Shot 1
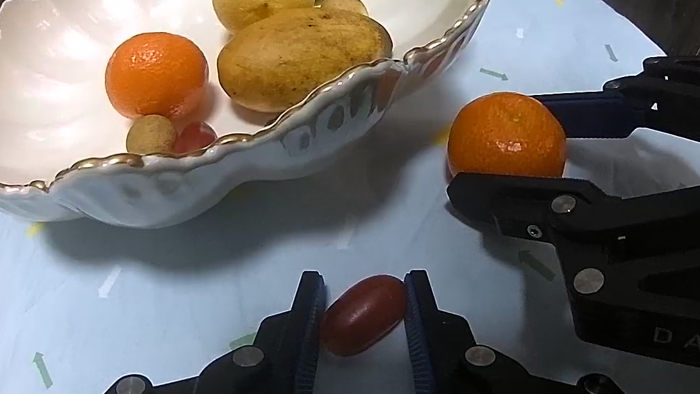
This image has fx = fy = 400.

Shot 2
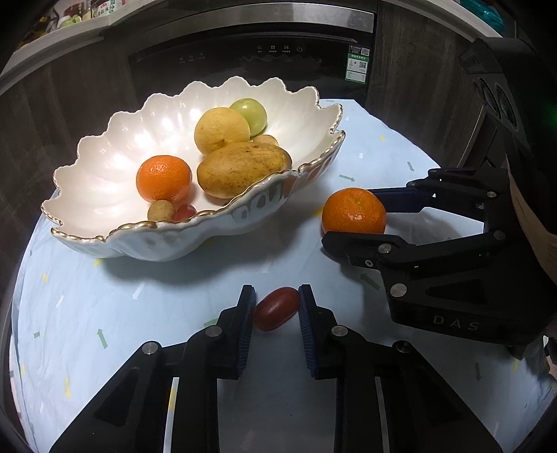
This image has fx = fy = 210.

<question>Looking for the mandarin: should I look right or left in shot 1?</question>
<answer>left</answer>
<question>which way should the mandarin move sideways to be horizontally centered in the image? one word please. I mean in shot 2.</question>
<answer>right</answer>
